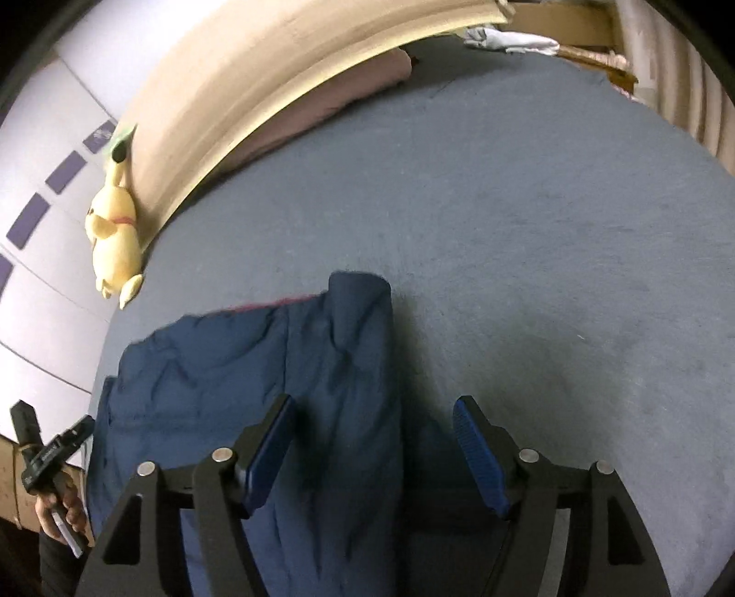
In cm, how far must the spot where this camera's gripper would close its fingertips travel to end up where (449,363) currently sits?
8.8

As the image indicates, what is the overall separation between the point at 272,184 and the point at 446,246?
1.068 feet

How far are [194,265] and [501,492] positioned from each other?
485 mm

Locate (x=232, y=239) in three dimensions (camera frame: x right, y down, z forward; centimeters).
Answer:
(-20.8, -12.1, 37.9)

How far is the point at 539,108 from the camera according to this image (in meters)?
0.289

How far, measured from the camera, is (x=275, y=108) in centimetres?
33.7

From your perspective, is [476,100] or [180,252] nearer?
[476,100]

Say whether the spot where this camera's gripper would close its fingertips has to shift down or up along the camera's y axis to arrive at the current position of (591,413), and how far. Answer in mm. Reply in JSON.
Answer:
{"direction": "down", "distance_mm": 26}

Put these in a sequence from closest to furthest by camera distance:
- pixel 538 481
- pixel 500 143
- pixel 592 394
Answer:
pixel 538 481, pixel 592 394, pixel 500 143

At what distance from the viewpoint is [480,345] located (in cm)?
19.4

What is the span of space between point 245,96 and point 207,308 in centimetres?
32.8

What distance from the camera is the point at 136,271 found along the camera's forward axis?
0.471 meters

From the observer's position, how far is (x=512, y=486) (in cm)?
6.4

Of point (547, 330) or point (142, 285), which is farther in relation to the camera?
point (142, 285)

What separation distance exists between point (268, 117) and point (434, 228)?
340 mm

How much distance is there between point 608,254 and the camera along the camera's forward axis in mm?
176

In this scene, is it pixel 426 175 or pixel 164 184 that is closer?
pixel 426 175

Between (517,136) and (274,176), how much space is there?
0.386m

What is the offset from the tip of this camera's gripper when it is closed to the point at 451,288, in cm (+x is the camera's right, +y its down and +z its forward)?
(6.5, -6.2, 9.4)

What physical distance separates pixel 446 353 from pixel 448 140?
0.291 m

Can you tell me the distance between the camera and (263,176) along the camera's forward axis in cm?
43.9

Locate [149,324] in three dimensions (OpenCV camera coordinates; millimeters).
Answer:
(-379, 8, 380)

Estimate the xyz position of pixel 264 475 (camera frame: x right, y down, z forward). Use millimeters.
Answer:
(-35, 52, 80)

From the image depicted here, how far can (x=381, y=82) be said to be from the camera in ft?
1.245

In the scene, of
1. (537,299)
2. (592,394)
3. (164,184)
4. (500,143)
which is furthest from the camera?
(164,184)

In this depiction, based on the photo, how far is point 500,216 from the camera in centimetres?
23.5

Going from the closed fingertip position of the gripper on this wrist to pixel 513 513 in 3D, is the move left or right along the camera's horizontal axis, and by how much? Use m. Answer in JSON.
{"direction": "right", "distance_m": 0.039}
